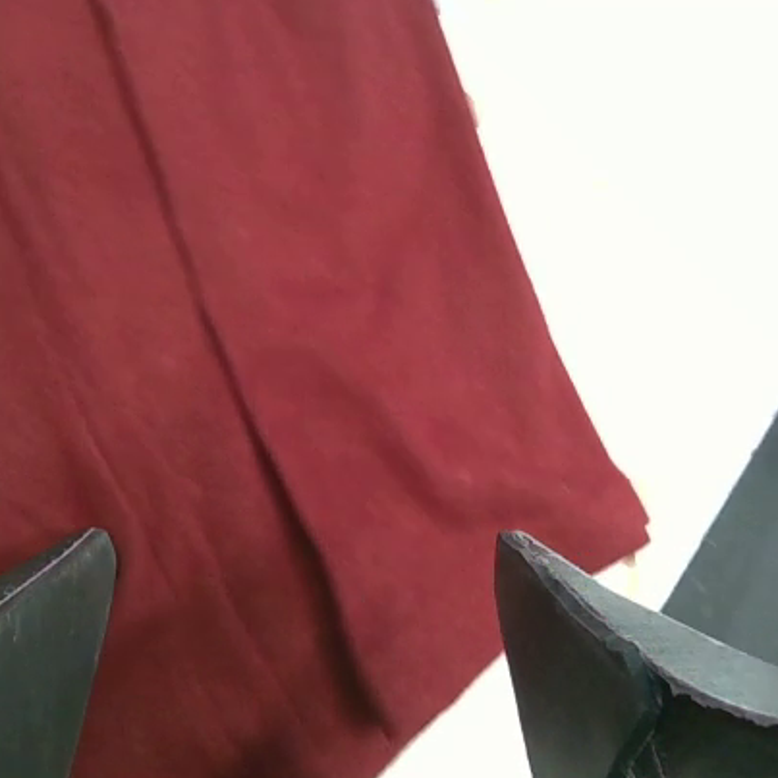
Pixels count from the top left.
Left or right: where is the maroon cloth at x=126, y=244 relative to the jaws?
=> left
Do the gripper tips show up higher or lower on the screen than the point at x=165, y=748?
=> Higher.
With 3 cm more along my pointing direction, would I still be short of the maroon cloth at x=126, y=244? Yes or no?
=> Yes.
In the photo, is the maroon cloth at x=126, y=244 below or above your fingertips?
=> Above.
